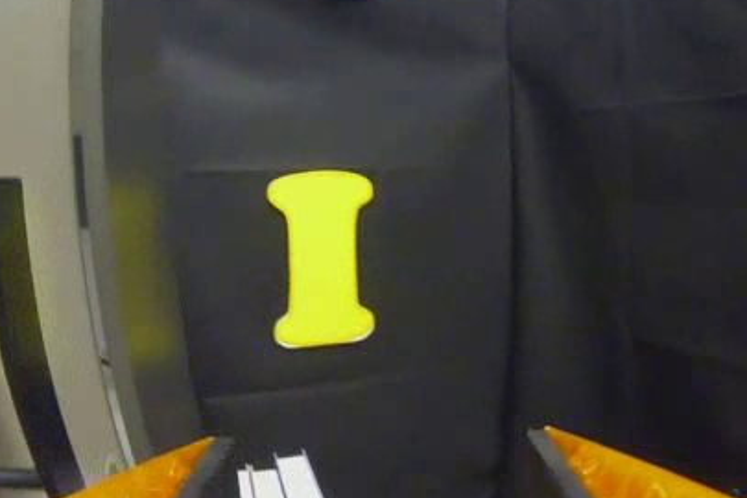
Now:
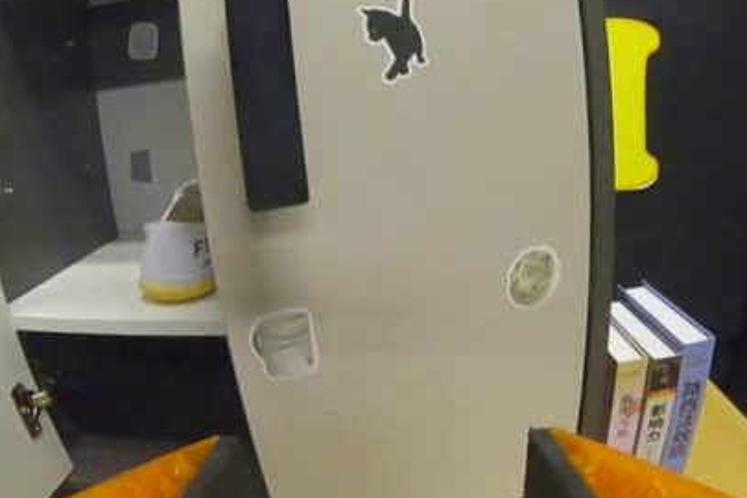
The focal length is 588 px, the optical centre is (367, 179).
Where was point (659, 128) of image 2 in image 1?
[372, 281]
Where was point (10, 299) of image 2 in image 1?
out of view
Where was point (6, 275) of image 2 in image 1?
out of view
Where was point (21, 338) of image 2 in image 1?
out of view
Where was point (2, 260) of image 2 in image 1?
out of view
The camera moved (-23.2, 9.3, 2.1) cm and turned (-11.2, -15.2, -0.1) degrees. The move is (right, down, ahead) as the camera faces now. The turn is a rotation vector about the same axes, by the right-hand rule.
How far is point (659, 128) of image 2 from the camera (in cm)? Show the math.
Same point in image 1: (372, 281)
Lens distortion: too large to triangulate
Depth by eye ≈ 85.2 cm
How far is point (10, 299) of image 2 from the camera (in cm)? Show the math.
Same point in image 1: out of view, so can't triangulate
Depth by eye ≈ 45.1 cm
